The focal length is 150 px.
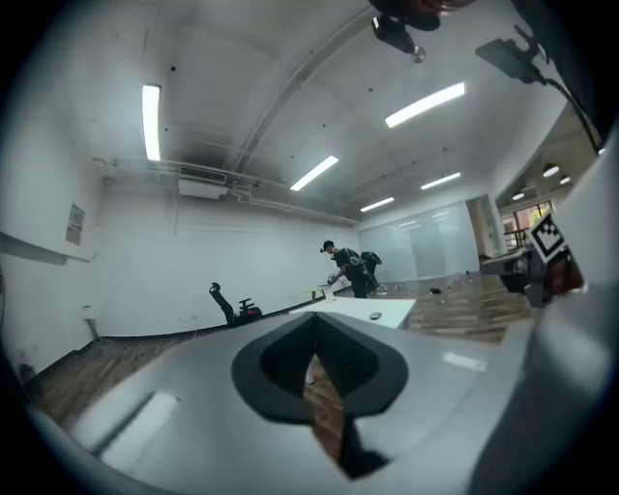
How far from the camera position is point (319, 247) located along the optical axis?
175.62 inches

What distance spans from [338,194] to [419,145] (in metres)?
2.84

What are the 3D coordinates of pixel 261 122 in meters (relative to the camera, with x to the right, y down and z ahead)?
(-0.699, -1.665, 1.592)

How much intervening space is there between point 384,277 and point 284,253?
3715 mm

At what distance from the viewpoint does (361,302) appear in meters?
1.08

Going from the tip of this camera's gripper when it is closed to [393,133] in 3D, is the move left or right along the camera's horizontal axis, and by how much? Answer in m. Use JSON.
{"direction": "right", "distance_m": 1.656}

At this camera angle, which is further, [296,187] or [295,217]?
[295,217]

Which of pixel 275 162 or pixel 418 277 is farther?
pixel 418 277

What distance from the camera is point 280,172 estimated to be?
3.17 meters

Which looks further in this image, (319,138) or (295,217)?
(295,217)

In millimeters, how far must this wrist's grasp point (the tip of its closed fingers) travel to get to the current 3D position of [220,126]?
2649

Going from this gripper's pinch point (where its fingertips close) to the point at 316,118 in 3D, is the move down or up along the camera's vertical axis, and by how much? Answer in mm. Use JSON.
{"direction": "up", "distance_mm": 2110}

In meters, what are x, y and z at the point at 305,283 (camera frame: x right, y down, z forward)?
(-0.214, 1.074, 3.888)

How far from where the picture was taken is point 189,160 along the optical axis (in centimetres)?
193.0

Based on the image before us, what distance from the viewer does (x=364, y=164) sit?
11.104ft

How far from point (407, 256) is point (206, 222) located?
5681 mm

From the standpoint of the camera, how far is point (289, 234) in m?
3.82

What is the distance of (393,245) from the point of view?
15.718ft

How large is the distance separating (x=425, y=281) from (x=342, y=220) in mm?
3315

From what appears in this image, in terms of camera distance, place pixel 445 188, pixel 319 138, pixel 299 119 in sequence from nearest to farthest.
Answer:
1. pixel 299 119
2. pixel 319 138
3. pixel 445 188

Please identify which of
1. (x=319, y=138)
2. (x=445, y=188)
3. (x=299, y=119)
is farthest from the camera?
(x=445, y=188)

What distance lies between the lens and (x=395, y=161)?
130.39 inches

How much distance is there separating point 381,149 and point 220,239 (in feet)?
13.22

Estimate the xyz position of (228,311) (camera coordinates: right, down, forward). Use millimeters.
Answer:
(-1287, 1033, 1942)

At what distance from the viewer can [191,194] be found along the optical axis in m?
2.17

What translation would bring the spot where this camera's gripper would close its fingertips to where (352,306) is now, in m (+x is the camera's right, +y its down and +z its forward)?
(0.285, 0.414, 0.910)

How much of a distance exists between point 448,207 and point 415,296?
3039mm
